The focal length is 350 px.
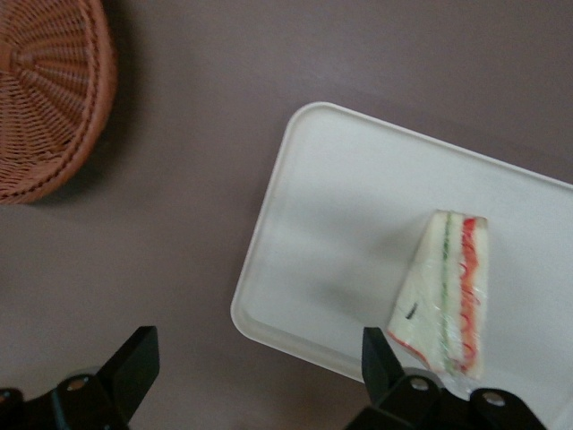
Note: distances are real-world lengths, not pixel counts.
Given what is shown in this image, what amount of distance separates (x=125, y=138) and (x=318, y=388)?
1.161ft

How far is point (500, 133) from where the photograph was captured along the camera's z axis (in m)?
0.311

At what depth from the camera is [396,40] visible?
307 mm

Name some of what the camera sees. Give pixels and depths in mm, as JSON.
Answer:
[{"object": "reddish-brown wicker basket", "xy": [45, 89], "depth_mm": 358}, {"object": "cream tray", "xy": [340, 206], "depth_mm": 349}, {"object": "sandwich", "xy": [445, 291], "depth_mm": 285}]

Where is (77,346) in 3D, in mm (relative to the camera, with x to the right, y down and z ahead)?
(-274, 164, 447)

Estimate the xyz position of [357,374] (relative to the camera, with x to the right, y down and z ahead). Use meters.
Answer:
(0.077, 0.173, 0.389)

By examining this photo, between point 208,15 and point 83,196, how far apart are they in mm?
239

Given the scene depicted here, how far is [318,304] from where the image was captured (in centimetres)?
37.8

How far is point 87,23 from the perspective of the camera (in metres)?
0.292

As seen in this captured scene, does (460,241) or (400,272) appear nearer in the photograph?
(460,241)

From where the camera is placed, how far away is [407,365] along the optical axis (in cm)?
36.8

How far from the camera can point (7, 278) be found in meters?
0.440

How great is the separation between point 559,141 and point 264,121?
267mm

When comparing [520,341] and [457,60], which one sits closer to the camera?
[457,60]

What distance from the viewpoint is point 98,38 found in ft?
0.962

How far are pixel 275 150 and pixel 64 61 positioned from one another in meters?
0.231

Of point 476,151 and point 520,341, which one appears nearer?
point 476,151

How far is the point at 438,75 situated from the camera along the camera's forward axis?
0.308 m
